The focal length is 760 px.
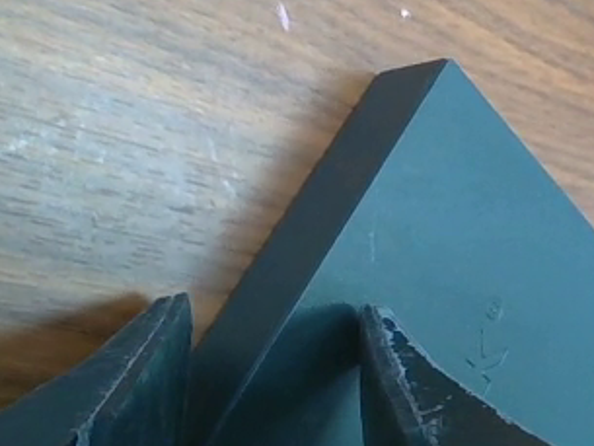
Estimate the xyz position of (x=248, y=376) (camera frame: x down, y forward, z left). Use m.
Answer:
(0.028, 0.139, 0.009)

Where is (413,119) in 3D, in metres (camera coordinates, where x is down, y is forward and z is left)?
(-0.021, 0.155, -0.024)

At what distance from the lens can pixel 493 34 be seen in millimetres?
204

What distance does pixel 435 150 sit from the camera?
15.8 cm

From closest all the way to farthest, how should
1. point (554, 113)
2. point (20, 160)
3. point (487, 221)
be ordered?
point (20, 160) → point (487, 221) → point (554, 113)

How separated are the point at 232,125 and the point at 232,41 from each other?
0.018 metres

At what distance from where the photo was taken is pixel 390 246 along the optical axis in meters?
0.153

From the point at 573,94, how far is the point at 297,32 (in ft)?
0.318

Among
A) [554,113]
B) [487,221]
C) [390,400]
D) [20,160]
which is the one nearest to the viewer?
[390,400]

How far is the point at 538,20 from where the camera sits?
213mm

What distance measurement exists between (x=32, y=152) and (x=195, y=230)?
0.036 metres

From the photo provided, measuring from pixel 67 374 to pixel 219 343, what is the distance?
53 millimetres

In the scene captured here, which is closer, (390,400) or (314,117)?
(390,400)

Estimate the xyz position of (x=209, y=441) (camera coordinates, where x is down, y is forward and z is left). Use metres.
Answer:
(0.038, 0.136, 0.015)

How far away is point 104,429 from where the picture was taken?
0.283ft

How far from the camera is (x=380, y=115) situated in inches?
6.55

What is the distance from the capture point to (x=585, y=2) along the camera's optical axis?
224 millimetres

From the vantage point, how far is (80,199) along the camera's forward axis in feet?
0.483

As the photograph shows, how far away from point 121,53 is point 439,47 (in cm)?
8.4

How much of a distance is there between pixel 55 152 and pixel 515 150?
9.8 centimetres

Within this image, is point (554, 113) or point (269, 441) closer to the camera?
point (269, 441)

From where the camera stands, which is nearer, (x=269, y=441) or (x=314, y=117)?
(x=269, y=441)

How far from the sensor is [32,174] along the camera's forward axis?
5.59 inches
